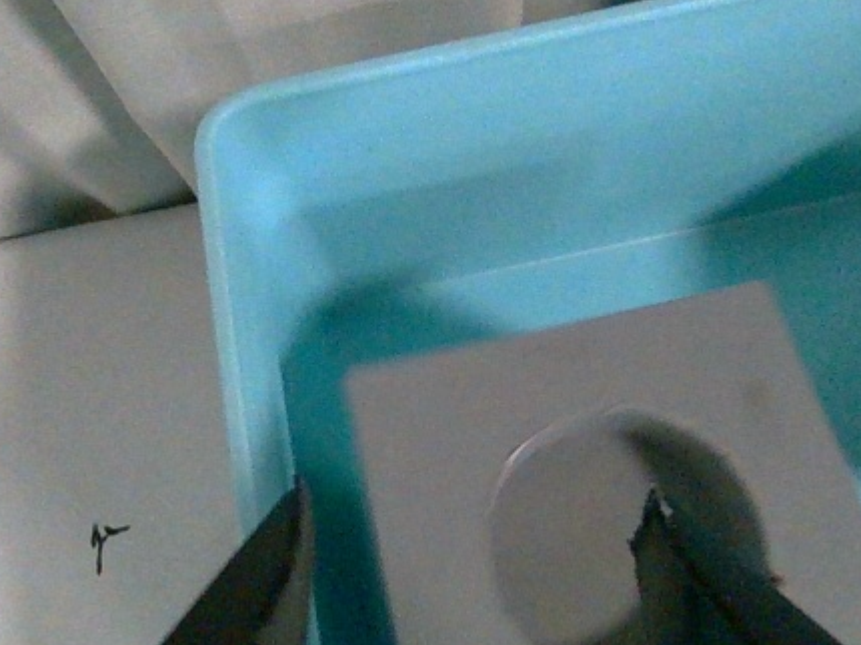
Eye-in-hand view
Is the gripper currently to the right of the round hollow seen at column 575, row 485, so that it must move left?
no
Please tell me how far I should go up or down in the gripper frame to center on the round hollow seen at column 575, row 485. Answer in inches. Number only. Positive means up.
-1.3
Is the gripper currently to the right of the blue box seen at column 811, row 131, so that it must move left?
no
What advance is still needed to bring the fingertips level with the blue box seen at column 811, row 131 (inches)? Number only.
5.6
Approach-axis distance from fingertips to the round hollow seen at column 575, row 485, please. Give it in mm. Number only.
41
